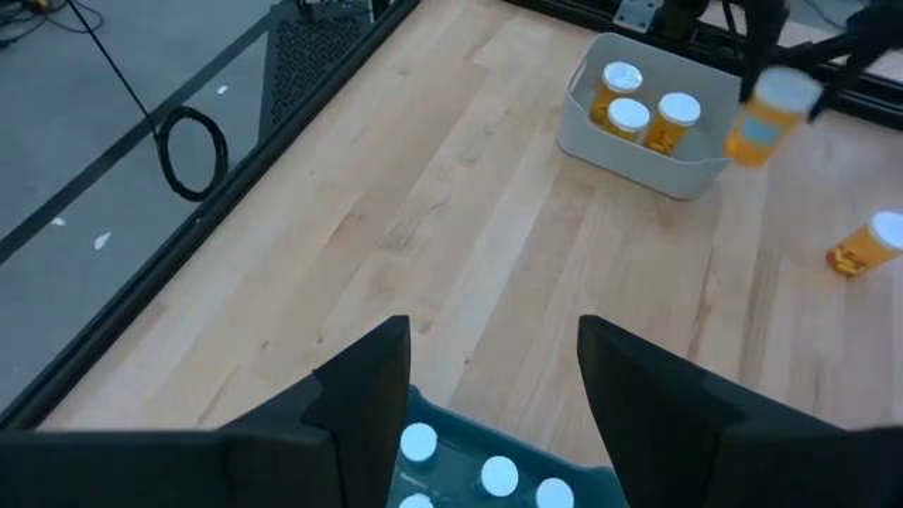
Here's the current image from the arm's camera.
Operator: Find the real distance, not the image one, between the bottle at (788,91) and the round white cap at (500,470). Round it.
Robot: 36cm
